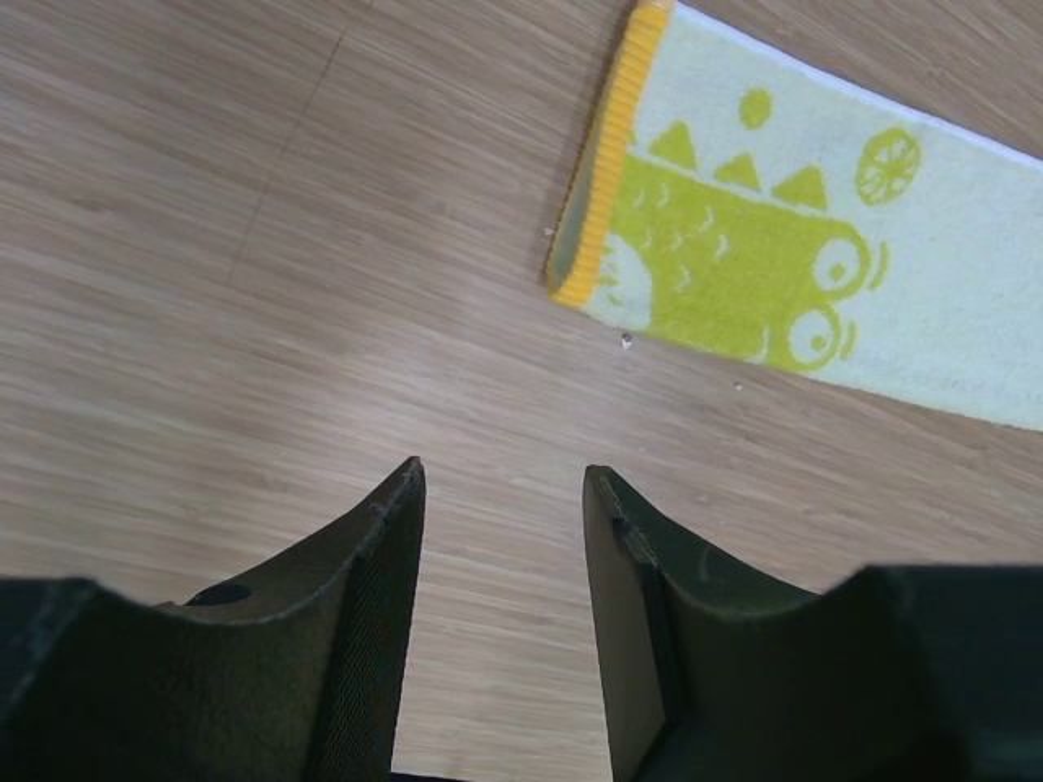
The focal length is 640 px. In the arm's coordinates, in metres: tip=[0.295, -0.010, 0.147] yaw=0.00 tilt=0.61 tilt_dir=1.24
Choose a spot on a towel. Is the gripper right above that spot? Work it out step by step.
Towel: pixel (766, 212)
Spot straight below the gripper: (442, 345)
Offset right in the picture ≈ 0.147 m
Offset up in the picture ≈ 0.055 m
Picture right, in the arm's axes = (cos(yaw), sin(yaw)) = (cos(0.00), sin(0.00)) = (1.000, 0.000)
Picture up, in the arm's axes = (-sin(yaw), cos(yaw)) = (0.000, 1.000)
Move = offset right * picture right + offset up * picture up = 0.147 * (1.000, 0.000) + 0.055 * (0.000, 1.000) = (0.147, 0.055) m
Goal = tip + move = (0.295, -0.010) + (0.147, 0.055) = (0.442, 0.045) m
Length of the move = sqrt(0.147^2 + 0.055^2) = 0.157 m
Lined up (within 0.02 m)? 0.157 >= 0.02, so no
